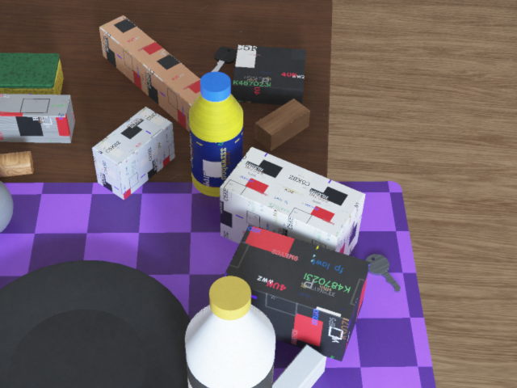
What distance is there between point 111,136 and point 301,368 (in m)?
0.33

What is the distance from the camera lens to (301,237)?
2.829 ft

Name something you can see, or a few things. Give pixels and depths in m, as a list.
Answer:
- bottle [215, 133]: 0.894 m

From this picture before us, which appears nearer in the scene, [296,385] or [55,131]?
[296,385]

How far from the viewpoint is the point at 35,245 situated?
0.92 m

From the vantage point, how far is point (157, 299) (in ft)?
2.82

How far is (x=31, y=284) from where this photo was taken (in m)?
0.87

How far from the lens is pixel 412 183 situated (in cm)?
208.7

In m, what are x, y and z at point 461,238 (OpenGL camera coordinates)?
(0.450, -0.098, -1.984)

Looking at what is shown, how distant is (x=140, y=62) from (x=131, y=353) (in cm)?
36.5

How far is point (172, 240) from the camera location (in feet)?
3.04

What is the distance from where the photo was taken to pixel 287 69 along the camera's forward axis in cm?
106.5

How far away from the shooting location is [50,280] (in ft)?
2.86

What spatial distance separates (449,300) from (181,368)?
3.821 ft

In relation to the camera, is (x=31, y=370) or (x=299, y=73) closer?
(x=31, y=370)

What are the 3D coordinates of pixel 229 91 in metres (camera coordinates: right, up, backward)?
(-0.028, 0.101, -0.882)

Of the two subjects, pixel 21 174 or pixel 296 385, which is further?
pixel 21 174

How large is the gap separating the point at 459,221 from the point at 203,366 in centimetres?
143.5
